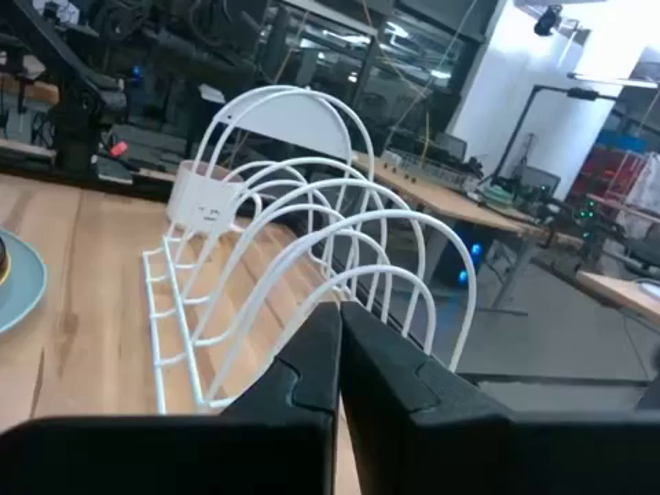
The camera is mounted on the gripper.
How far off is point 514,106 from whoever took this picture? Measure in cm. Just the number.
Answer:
500.4
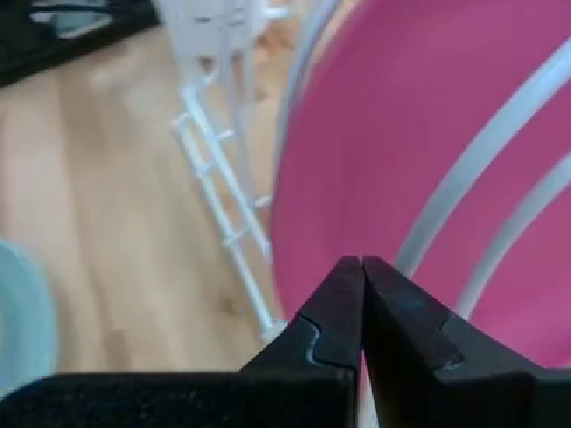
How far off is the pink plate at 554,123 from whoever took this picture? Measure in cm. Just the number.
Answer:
14.1
